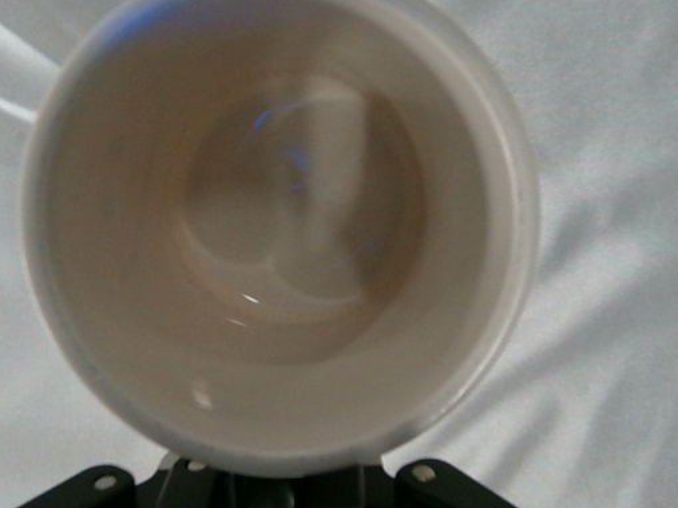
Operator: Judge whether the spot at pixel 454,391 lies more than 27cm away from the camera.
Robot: nope
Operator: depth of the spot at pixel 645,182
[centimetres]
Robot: That's 21.1cm.
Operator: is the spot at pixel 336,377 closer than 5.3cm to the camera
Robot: nope
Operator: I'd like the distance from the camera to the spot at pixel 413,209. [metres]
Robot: Around 0.168m.
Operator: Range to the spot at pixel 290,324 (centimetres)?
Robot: 16.5cm or so.
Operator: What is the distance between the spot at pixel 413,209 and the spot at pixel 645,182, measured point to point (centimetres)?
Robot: That's roughly 10.8cm.
